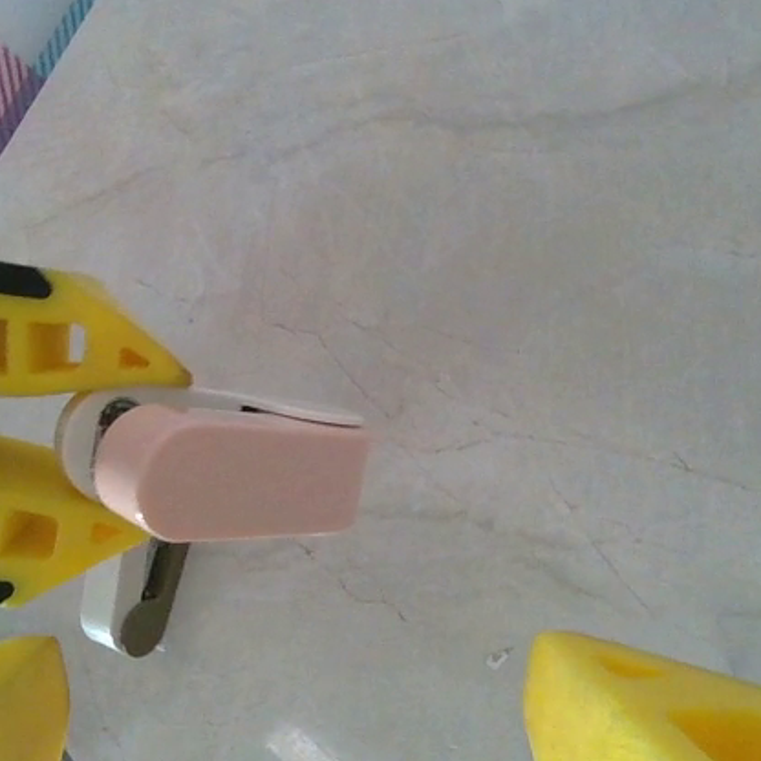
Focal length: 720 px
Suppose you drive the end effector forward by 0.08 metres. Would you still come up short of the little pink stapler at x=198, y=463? Nope
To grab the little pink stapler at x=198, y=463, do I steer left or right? The side of the gripper that the little pink stapler at x=198, y=463 is on is the left.
